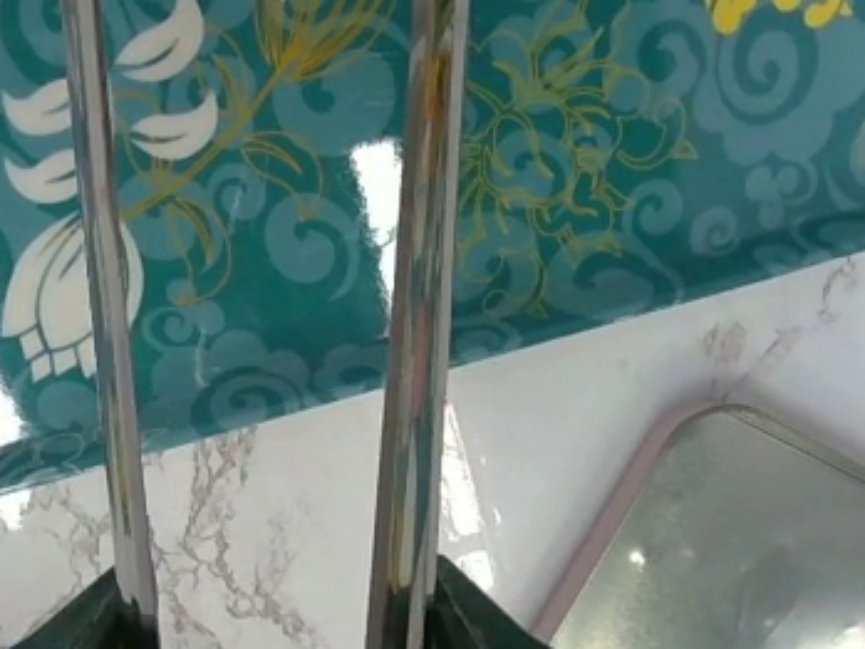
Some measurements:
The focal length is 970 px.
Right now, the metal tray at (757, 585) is 0.212 metres from the gripper tips.
